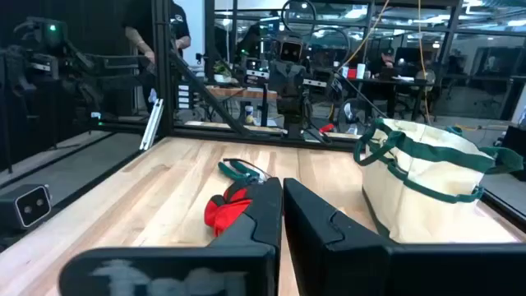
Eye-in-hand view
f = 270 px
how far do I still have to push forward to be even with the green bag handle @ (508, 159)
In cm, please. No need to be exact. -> approx. 22 cm
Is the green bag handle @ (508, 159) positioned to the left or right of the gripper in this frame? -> right
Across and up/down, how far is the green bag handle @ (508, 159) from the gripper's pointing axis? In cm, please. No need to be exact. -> right: 31 cm, down: 8 cm
